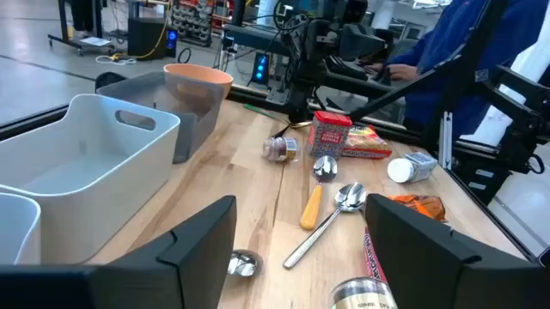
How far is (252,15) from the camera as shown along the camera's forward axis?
1337mm

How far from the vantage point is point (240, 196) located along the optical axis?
0.38 metres

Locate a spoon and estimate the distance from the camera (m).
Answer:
(242,263), 0.270 m

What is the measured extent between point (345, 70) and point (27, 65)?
12.371 ft

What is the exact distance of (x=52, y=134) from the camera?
31.7 centimetres

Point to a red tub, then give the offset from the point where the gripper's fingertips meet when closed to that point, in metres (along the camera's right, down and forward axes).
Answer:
[331, 135], offset (0.089, -0.060, 0.406)

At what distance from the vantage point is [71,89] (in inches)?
112.51

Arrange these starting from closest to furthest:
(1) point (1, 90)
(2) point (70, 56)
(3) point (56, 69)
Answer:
(1) point (1, 90) → (3) point (56, 69) → (2) point (70, 56)

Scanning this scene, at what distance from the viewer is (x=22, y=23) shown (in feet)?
15.17

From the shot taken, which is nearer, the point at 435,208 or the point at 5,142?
the point at 5,142

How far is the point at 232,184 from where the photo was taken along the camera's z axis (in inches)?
15.60

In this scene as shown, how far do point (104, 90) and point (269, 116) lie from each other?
0.38m

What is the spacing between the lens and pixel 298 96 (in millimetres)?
715

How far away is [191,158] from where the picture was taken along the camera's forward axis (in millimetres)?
433

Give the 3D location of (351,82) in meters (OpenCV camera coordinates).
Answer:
(0.307, -0.311, 1.160)

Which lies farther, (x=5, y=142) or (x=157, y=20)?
(x=157, y=20)

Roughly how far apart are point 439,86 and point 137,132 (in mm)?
742

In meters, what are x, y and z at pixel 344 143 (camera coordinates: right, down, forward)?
(0.127, -0.025, 0.529)

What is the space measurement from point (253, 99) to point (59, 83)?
319.4cm
